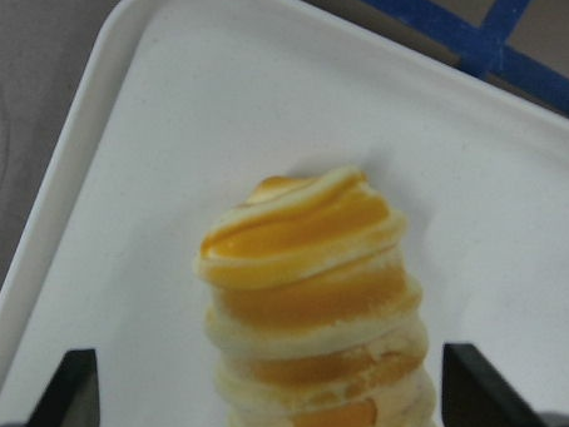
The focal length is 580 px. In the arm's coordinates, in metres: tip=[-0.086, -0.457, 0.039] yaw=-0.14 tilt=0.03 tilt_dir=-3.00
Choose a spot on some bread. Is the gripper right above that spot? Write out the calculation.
Bread: pixel (315, 277)
Spot straight below the gripper: (265, 355)
Offset right in the picture ≈ 0.014 m
Offset up in the picture ≈ 0.022 m
Picture right, in the arm's axes = (cos(yaw), sin(yaw)) = (cos(-0.14), sin(-0.14)) = (0.990, -0.140)
Picture up, in the arm's axes = (-sin(yaw), cos(yaw)) = (0.140, 0.990)
Move = offset right · picture right + offset up · picture up = 0.014 · (0.990, -0.140) + 0.022 · (0.140, 0.990) = (0.017, 0.020) m
New position = tip + move = (-0.086, -0.457) + (0.017, 0.020) = (-0.069, -0.437) m
Length of the move = √(0.017² + 0.020²) = 0.026 m
Lined up (within 0.02 m)? 0.026 ≥ 0.02, so no
